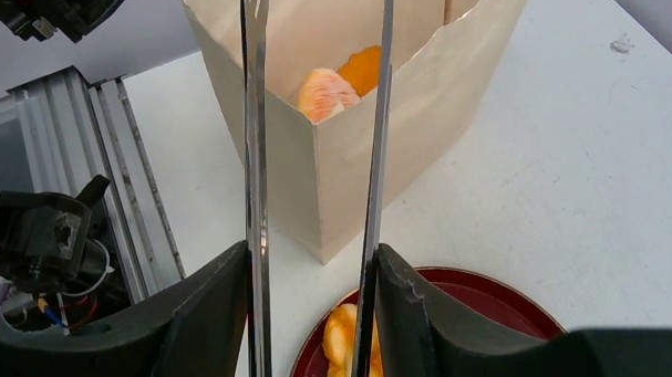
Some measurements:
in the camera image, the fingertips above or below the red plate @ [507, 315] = above
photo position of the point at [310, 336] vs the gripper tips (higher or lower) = lower
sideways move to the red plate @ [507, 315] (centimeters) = 19.1 to the right
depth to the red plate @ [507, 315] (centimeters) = 45.2
